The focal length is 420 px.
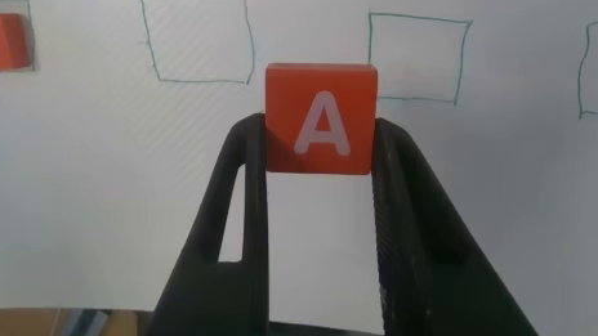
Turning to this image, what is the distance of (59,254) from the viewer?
27.8 cm

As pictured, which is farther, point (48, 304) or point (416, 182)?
point (48, 304)

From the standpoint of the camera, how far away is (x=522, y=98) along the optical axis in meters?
0.228

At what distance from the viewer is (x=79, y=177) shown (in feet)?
0.847

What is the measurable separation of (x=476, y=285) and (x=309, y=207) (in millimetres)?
181

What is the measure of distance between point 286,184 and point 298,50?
0.079 metres

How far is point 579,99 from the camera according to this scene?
0.743ft

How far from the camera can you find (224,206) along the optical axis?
0.098 m

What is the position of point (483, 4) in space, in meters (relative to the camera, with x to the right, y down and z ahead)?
(0.094, -0.084, 0.212)

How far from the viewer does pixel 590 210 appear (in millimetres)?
248

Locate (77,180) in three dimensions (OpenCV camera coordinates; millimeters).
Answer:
(-140, 8, 259)

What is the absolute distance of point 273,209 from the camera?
0.846 feet

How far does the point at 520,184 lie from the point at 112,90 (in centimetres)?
24.2

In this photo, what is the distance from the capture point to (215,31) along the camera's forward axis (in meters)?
0.224

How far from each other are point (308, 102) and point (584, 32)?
182 millimetres

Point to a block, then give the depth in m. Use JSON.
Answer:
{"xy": [321, 121], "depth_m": 0.116}

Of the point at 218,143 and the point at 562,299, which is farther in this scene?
the point at 562,299

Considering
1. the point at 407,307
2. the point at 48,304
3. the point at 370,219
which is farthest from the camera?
the point at 48,304
